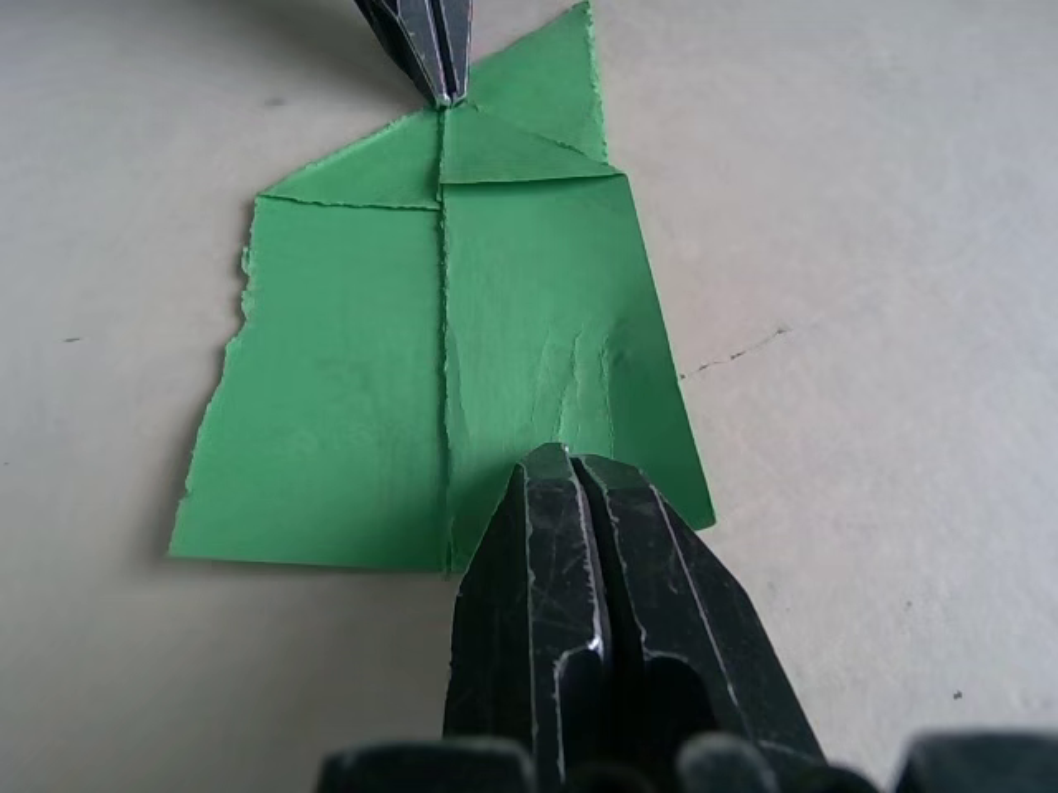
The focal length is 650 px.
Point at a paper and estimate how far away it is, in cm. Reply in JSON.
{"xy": [453, 314], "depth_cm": 11.9}
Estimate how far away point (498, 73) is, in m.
0.152
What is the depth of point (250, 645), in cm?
8.9
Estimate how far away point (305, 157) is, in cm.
13.8
